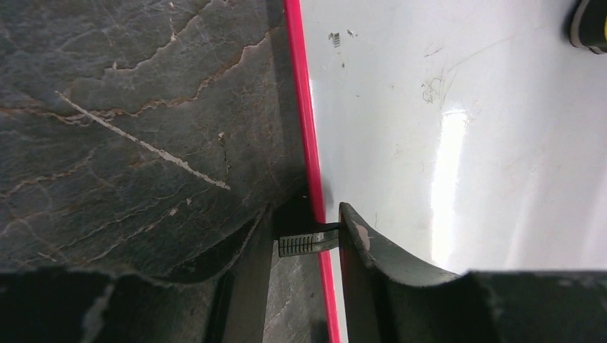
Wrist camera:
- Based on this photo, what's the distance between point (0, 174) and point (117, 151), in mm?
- It comes to 26 mm.
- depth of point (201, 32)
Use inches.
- Maybe 4.3 in.
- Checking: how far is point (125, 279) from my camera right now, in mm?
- Approximately 34 mm.
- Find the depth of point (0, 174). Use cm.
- Its depth is about 7.1 cm.
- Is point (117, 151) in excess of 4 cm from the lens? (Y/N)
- Y.
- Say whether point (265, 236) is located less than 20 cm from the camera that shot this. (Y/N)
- Y.
